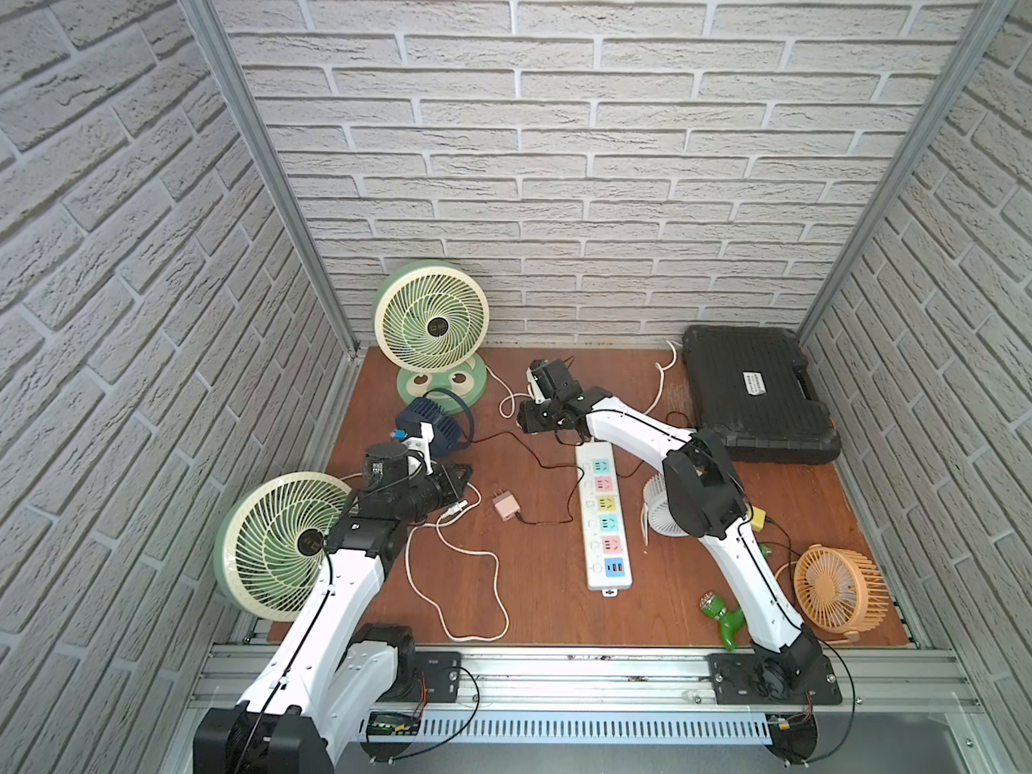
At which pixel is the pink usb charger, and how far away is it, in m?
(506, 503), 0.926 m
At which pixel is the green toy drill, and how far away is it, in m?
(707, 600), 0.805 m
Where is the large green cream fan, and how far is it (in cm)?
(271, 542), 72.2 cm
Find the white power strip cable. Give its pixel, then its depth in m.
(666, 368), 1.189 m
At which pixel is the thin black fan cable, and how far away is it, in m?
(493, 436), 1.020 m
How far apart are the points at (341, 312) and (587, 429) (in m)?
0.75
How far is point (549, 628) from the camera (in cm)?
80.7
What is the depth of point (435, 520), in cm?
91.0
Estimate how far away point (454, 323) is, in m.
0.95
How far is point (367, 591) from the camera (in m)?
0.54
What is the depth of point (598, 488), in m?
0.94
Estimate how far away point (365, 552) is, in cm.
55.3
